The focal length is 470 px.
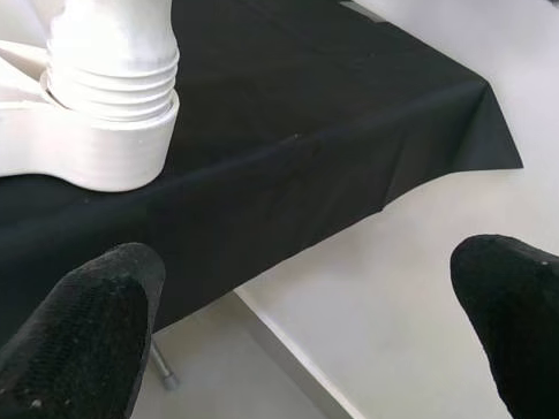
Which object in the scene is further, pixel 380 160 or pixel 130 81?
pixel 380 160

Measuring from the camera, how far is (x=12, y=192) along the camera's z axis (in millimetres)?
218

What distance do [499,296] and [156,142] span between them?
0.187 m

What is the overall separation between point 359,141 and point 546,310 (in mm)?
329

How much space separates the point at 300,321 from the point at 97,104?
0.750 metres

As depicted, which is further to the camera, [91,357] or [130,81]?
[130,81]

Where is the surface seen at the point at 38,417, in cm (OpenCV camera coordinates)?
(-2.9, 2.5, 5.6)

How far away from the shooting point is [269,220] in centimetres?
34.2

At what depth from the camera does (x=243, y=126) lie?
325mm

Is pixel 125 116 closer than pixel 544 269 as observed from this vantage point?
No

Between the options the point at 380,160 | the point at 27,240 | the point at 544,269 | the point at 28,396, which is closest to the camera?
the point at 28,396

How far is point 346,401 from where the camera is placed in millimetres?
889

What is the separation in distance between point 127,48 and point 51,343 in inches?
6.77

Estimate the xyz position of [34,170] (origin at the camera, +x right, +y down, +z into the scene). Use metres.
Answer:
(-0.117, -0.019, 0.224)

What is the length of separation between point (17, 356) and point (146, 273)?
0.030 metres

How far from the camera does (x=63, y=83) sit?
0.212 m

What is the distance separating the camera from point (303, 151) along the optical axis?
343mm

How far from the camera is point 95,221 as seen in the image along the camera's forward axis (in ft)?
0.744

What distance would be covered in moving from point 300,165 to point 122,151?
0.148m

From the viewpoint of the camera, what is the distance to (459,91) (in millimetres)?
510

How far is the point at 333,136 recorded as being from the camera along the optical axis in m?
0.369

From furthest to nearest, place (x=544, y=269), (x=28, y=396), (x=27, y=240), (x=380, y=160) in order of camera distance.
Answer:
(x=380, y=160), (x=27, y=240), (x=544, y=269), (x=28, y=396)

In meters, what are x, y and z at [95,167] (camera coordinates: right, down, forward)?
(-0.089, -0.020, 0.226)
